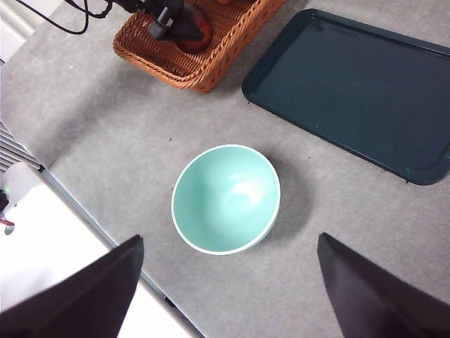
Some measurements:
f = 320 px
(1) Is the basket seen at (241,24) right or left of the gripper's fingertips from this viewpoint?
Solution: Right
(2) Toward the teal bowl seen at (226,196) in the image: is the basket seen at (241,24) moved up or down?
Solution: Down
